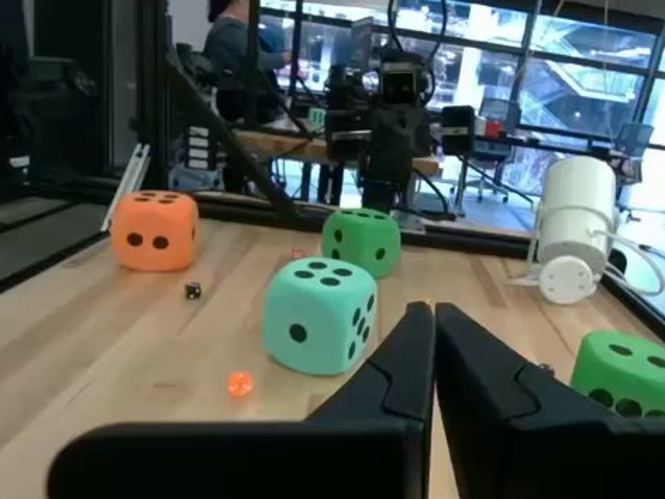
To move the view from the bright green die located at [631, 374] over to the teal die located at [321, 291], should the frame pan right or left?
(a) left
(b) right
(a)
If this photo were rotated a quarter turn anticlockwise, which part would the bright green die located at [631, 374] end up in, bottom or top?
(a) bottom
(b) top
(b)
